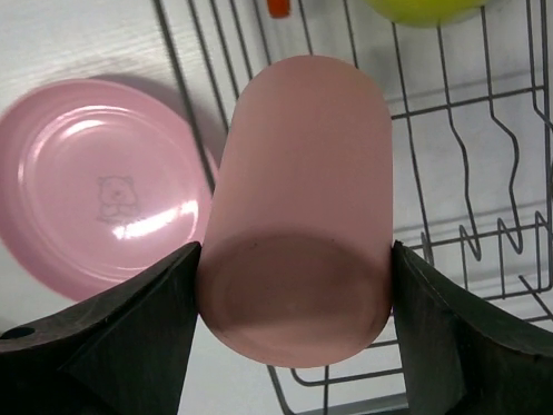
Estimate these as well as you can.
What is the true 3D distance from the point at (431, 234) to the point at (94, 200)? (in cm) Tell me briefly.

Roughly 29.3 centimeters.

If I drew a straight line from the point at (146, 228) to the point at (108, 325), how long would it be? (in cm) Tell me briefly.

~31.9 centimeters

Estimate the distance that separates the point at (210, 247) and the point at (323, 385). (in cm) Tell me briefly.

Looks like 36.4 centimeters.

Tell me how far into the scene the point at (431, 234) sits, measured from the camera. (in cm) Tell me briefly.

I'd estimate 37.1 centimeters.

Which object, the point at (210, 247) or the point at (323, 385), has more distance to the camera? Tell me briefly.

My answer is the point at (323, 385).

distance from camera to the point at (146, 228)? (in cm) Tell me briefly.

Depth: 39.4 centimeters.

Give me the depth of the point at (94, 200). (in cm) Tell me briefly.

It's roughly 38.9 centimeters from the lens.

Looking at this photo, what's the depth of the point at (108, 325)? (in cm) Tell me briefly.

That's 8.6 centimeters.

